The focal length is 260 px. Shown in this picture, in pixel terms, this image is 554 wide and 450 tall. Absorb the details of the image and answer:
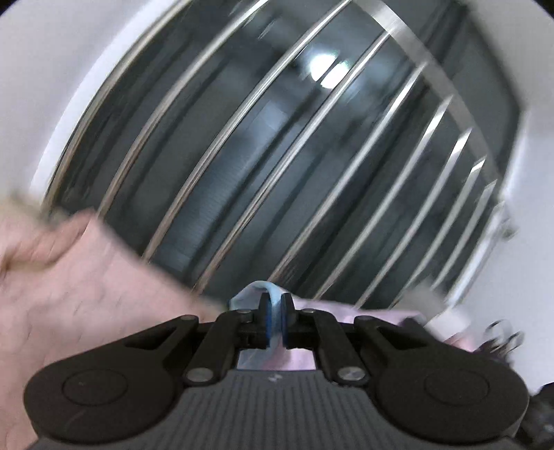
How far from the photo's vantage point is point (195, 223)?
565 mm

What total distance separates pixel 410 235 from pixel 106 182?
2.547 feet

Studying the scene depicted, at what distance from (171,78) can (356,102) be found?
1.544 ft

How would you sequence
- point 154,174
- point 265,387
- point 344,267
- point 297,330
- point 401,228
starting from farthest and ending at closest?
point 401,228
point 344,267
point 154,174
point 297,330
point 265,387

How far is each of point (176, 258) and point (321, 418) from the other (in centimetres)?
56.7

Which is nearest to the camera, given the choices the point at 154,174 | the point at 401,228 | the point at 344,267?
the point at 154,174

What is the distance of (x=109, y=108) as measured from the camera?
42.9 cm

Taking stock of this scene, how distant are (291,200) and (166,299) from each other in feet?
1.21

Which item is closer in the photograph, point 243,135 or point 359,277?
point 243,135

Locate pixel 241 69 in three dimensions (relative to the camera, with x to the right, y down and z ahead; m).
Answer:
(-0.081, -0.382, 0.504)

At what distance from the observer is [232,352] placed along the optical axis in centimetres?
7.3

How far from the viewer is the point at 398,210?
71.6 cm

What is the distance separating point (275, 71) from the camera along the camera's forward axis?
427 millimetres

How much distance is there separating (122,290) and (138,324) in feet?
0.27

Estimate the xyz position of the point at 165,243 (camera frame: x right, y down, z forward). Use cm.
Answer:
(-24.7, 1.7, 54.0)

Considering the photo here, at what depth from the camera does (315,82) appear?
56.0 cm

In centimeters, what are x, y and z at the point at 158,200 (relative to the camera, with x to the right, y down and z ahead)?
(-25.6, -7.6, 51.7)

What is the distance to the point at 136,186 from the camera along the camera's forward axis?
1.619 feet

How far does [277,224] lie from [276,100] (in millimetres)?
300

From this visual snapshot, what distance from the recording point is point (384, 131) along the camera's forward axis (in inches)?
25.66

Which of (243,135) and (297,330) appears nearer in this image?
(297,330)

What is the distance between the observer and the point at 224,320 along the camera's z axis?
9.1 centimetres
